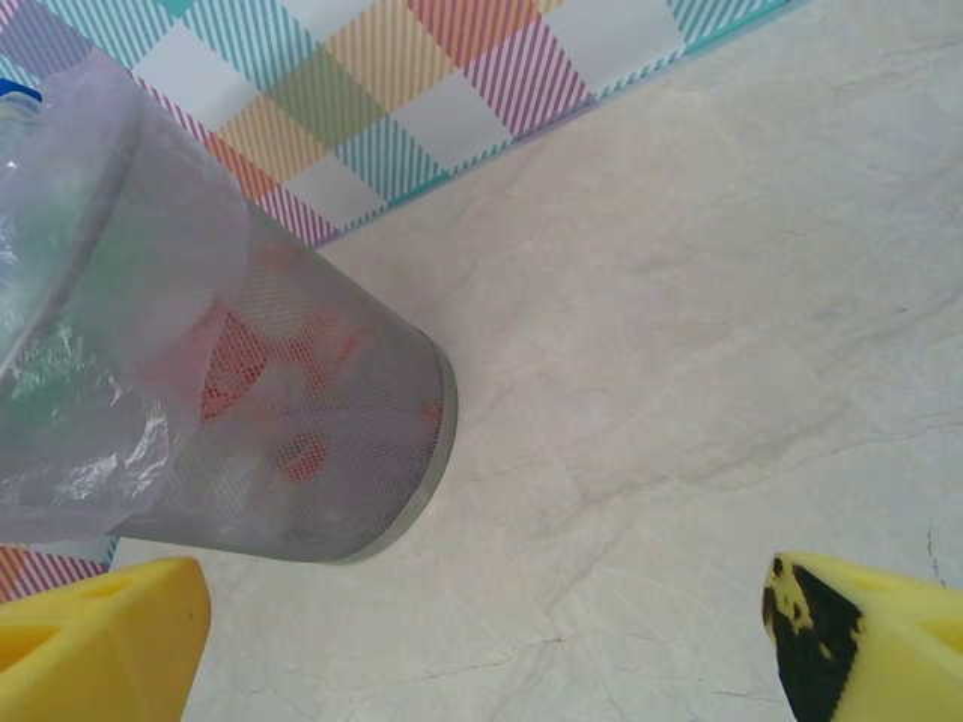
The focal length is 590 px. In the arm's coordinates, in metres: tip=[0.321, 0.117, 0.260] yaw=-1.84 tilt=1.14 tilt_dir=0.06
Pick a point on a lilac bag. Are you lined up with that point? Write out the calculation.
Lilac bag: at (143, 391)
Where the gripper would land if lowered vertically: (806, 687)
Gap right in the picture ≈ -0.197 m
Gap up in the picture ≈ 0.113 m
Picture right, in the arm's axes = (cos(yaw), sin(yaw)) = (cos(-1.84), sin(-1.84)) = (-0.266, -0.964)
Picture up, in the arm's axes = (-sin(yaw), cos(yaw)) = (0.964, -0.266)
Move = gap right × picture right + gap up × picture up = -0.197 × (-0.266, -0.964) + 0.113 × (0.964, -0.266) = (0.161, 0.160) m
New position = tip + move = (0.321, 0.117) + (0.161, 0.160) = (0.482, 0.277) m
Length of the move = √(0.161² + 0.160²) = 0.227 m
Lined up (within 0.02 m)? 0.227 ≥ 0.02, so no
